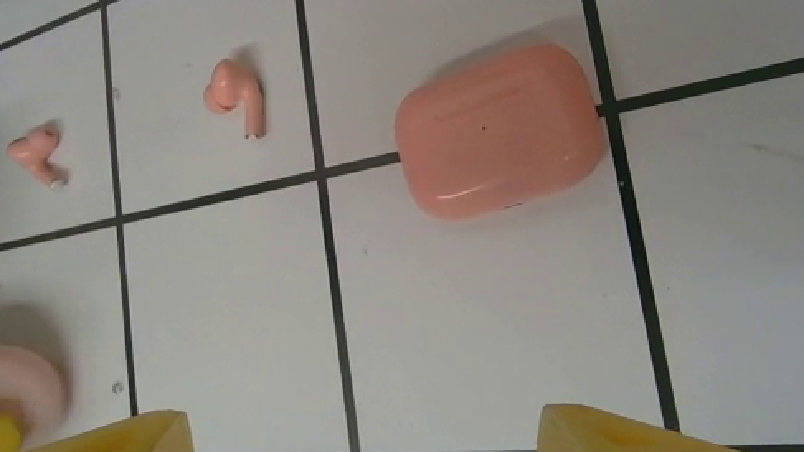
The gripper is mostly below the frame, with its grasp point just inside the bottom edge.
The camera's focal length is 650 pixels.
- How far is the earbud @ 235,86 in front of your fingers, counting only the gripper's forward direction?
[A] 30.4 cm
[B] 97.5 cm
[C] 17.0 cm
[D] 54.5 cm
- C
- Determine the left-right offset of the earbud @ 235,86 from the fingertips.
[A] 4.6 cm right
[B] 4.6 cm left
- B
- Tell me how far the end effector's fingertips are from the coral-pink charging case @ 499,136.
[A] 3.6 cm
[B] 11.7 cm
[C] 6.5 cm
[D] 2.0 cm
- B
